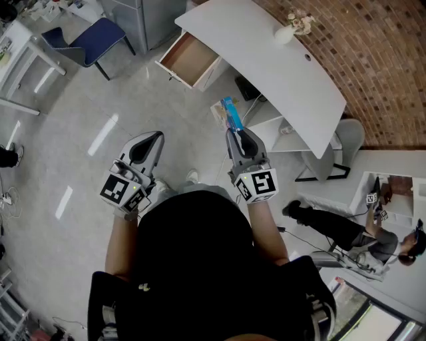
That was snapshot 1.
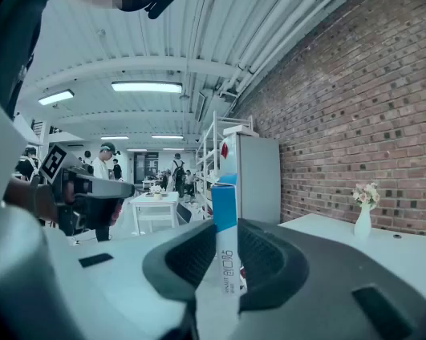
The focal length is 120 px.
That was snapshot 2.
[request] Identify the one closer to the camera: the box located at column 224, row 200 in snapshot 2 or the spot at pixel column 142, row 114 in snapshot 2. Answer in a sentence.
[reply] Between the box located at column 224, row 200 in snapshot 2 and the spot at pixel column 142, row 114 in snapshot 2, the one closer to the camera is the box located at column 224, row 200 in snapshot 2.
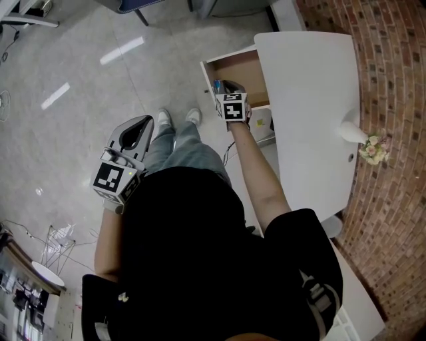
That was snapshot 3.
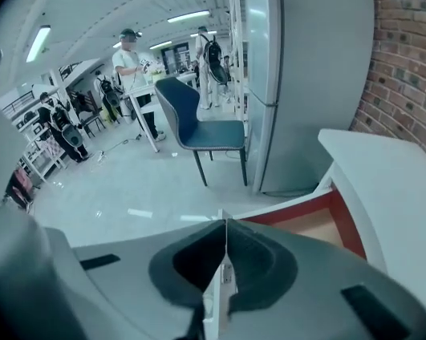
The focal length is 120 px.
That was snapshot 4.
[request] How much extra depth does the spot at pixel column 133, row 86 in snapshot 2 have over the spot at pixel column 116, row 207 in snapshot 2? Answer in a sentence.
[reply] Along the optical axis, the spot at pixel column 133, row 86 in snapshot 2 is offset behind the spot at pixel column 116, row 207 in snapshot 2 by 1.33 m.
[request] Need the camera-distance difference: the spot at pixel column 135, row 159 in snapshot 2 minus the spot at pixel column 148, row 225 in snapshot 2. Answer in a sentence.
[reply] The spot at pixel column 135, row 159 in snapshot 2 is farther from the camera than the spot at pixel column 148, row 225 in snapshot 2 by 1.83 m.
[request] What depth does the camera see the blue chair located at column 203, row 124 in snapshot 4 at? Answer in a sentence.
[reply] The depth of the blue chair located at column 203, row 124 in snapshot 4 is 0.91 m.
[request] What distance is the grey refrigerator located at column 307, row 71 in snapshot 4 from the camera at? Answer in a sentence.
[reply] From where the picture was taken, the grey refrigerator located at column 307, row 71 in snapshot 4 is about 0.29 m away.
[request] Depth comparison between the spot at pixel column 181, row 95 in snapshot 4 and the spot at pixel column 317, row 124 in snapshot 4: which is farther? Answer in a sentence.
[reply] Seen from the camera, of the spot at pixel column 181, row 95 in snapshot 4 and the spot at pixel column 317, row 124 in snapshot 4 the further one is the spot at pixel column 181, row 95 in snapshot 4.
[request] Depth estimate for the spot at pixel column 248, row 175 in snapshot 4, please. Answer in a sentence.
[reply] The spot at pixel column 248, row 175 in snapshot 4 sits 1.04 m from the camera.
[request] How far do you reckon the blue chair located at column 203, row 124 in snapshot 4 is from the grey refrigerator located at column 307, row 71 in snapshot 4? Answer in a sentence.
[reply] The Euclidean distance from the blue chair located at column 203, row 124 in snapshot 4 to the grey refrigerator located at column 307, row 71 in snapshot 4 measures 0.76 m.
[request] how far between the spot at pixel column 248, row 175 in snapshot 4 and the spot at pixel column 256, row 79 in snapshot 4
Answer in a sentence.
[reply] The spot at pixel column 248, row 175 in snapshot 4 and the spot at pixel column 256, row 79 in snapshot 4 sit about 0.76 m from each other.
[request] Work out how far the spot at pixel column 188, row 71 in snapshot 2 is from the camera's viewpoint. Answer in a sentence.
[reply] The distance from the camera to the spot at pixel column 188, row 71 in snapshot 2 is 1.54 m.
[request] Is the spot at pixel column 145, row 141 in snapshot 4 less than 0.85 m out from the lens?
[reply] Nope
